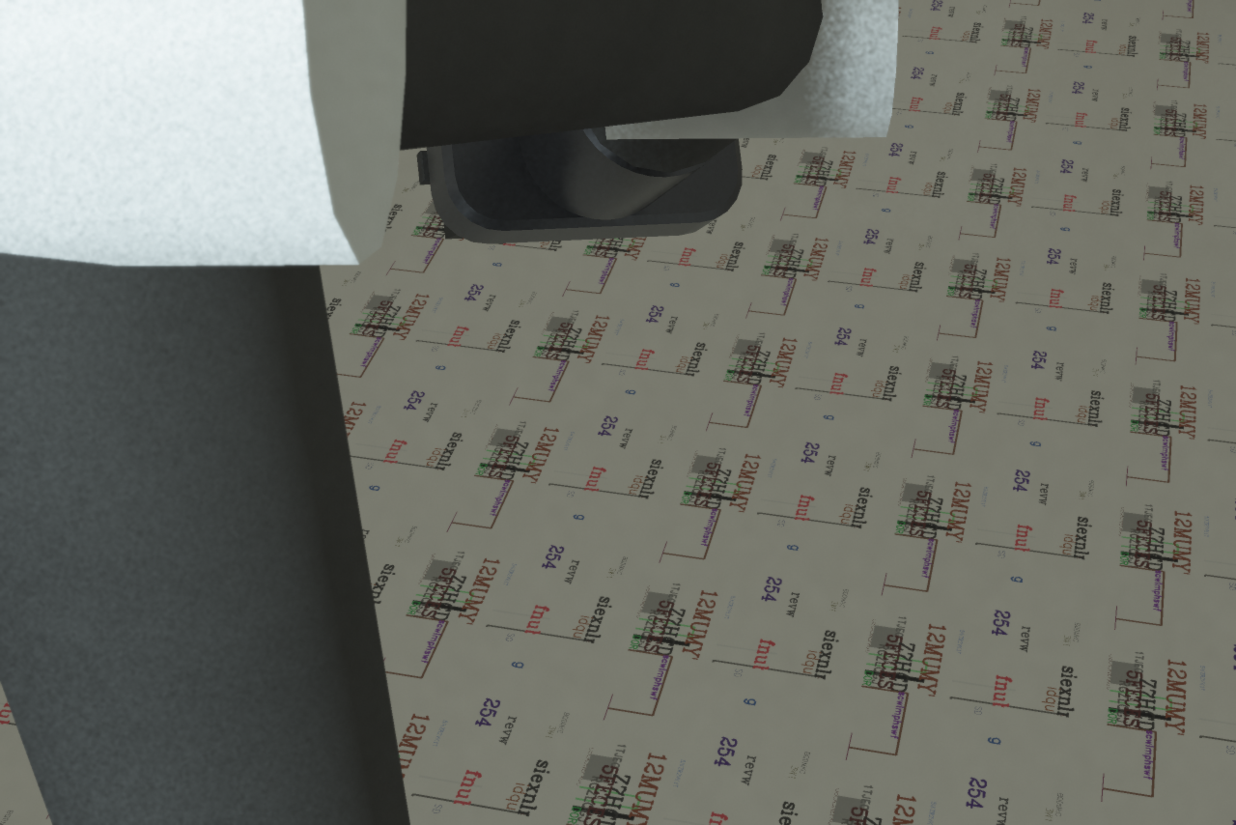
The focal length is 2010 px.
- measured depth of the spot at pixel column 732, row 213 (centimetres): 270.3
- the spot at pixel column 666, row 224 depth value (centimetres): 66.5
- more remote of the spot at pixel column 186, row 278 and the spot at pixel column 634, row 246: spot at pixel column 634, row 246
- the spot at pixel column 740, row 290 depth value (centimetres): 255.3
